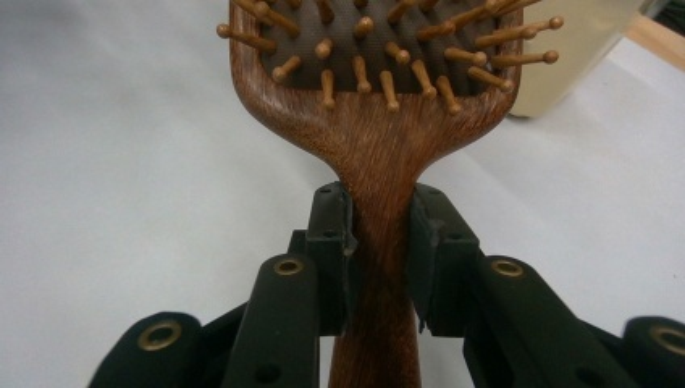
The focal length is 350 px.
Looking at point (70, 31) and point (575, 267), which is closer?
point (575, 267)

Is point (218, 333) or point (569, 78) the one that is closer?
point (218, 333)

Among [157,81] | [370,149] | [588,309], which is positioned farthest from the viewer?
[157,81]

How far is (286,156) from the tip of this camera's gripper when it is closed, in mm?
107

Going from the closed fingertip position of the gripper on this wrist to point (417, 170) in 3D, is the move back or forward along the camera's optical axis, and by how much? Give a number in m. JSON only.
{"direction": "back", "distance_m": 0.024}

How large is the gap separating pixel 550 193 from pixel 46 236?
27.6 centimetres

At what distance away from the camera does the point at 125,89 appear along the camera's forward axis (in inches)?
8.63

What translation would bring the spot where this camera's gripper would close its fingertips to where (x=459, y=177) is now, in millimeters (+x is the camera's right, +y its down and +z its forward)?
(62, -17, 100)

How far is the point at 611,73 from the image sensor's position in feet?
0.913

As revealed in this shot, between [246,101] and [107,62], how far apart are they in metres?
0.206

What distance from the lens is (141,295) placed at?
16.1 centimetres

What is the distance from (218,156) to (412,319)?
0.154 meters

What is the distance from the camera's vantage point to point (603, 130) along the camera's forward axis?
0.245m

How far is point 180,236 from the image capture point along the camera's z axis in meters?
0.177

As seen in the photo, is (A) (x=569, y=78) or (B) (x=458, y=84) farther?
(A) (x=569, y=78)

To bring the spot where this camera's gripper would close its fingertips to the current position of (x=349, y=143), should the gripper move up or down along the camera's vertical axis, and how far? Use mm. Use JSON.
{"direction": "up", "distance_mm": 19}

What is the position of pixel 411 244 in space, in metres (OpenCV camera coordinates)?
(0.017, 0.012, 0.085)

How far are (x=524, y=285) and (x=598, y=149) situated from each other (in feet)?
0.748

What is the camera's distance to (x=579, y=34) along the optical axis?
177 mm

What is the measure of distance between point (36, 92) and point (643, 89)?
42.6cm

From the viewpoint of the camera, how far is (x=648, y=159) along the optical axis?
236mm

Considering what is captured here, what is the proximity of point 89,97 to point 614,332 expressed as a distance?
12.63 inches

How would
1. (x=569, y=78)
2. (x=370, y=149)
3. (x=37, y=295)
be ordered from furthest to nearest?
(x=569, y=78), (x=37, y=295), (x=370, y=149)

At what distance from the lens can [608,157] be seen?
23.3cm

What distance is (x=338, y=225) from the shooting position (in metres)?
0.074

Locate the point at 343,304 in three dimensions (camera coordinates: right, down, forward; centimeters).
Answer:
(0.0, 2.3, 7.3)

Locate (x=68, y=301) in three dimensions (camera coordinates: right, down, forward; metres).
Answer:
(-0.123, 0.049, 0.157)
